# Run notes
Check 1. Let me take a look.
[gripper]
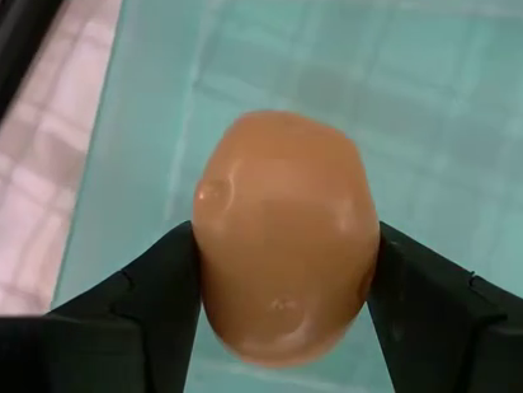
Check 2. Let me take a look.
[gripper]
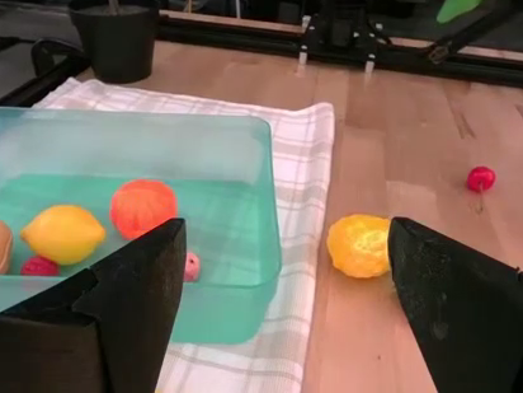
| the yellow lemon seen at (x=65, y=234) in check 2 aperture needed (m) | 0.05 |
